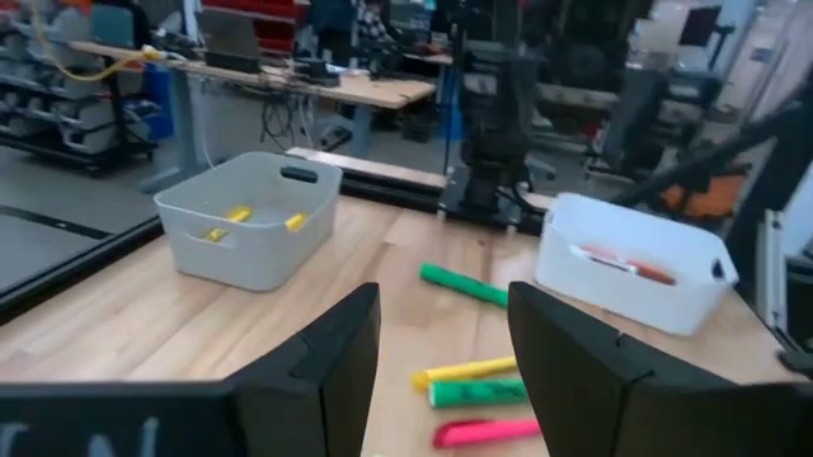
Is the straight-line separation between the yellow marker seen at column 478, row 368 and the gripper's fingertips at most 400 millimetres?
[a] No [b] Yes
=> [b]
In the camera image, is the yellow marker seen at column 478, row 368 up or down from the green marker seen at column 436, row 274?
[a] up [b] down
=> [b]
